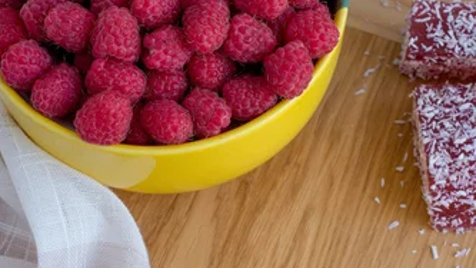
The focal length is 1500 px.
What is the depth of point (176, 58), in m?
0.556
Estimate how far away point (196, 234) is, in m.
0.639
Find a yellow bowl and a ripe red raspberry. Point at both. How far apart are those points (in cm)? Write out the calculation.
Yellow bowl: at (193, 154), depth ≈ 56.9 cm
Ripe red raspberry: at (116, 78), depth ≈ 55.1 cm
Offset across the image ≈ 3.9 cm
Depth offset = 56.9 - 55.1 = 1.8 cm
Distance = √(offset across the image² + depth offset²) = √(3.9² + 1.8²) = 4.3 cm
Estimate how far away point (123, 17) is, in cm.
54.8
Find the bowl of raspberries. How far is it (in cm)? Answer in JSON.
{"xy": [162, 13], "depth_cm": 55.7}
